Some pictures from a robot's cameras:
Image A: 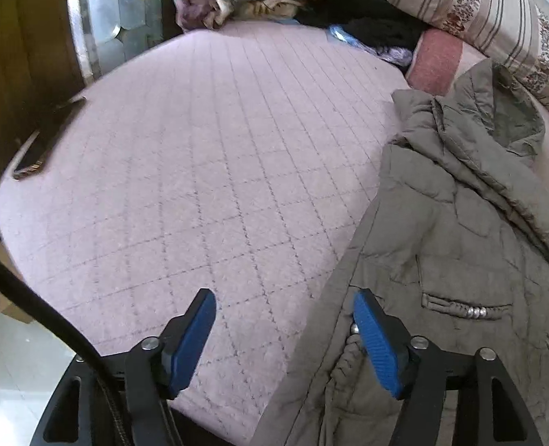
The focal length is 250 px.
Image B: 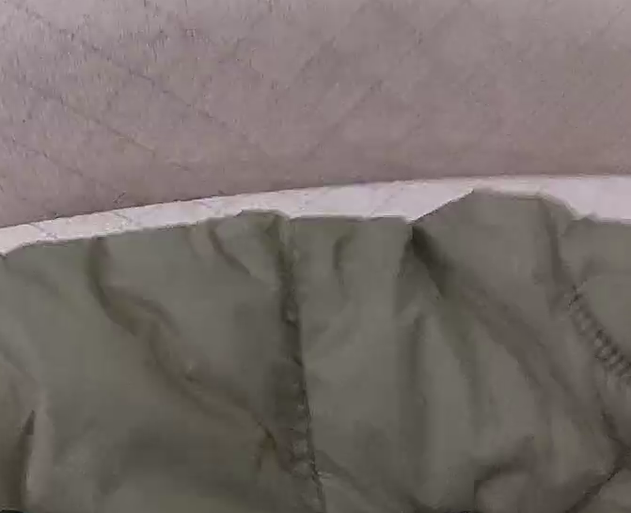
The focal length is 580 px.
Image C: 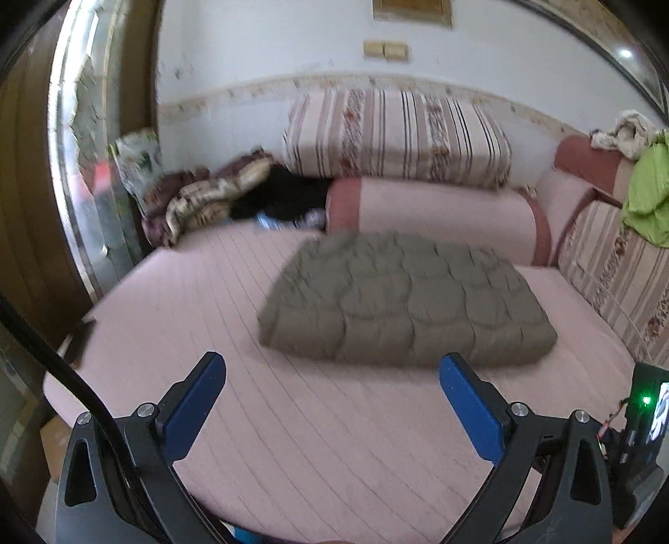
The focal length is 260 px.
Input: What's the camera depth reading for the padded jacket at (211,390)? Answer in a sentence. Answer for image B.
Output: The camera is 4.5 inches from the padded jacket at (211,390).
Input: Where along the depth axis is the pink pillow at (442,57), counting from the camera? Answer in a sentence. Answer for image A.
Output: The camera is 17.4 inches from the pink pillow at (442,57).
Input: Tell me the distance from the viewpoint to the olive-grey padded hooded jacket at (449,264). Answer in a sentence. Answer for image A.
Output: It's about 7.7 inches away.
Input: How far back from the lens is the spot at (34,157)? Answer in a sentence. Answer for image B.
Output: It's roughly 12.0 inches from the lens.
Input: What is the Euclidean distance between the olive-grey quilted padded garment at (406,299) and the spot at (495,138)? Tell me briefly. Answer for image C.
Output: roughly 29.6 inches
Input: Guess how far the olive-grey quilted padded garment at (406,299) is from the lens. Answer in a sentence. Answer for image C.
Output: I'd say 15.1 inches.
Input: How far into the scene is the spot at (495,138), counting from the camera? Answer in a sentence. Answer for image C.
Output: The camera is 26.1 inches from the spot at (495,138).
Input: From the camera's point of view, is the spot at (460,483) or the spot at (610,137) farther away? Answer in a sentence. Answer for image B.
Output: The more distant is the spot at (610,137).
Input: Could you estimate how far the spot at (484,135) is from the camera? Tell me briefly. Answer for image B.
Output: Looks like 13.2 inches.
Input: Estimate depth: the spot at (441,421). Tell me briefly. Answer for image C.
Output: Around 11.9 inches.
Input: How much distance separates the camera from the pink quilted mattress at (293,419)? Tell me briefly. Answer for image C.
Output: 12.2 inches from the camera.
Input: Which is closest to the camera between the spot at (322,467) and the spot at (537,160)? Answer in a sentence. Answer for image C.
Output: The spot at (322,467) is closer to the camera.
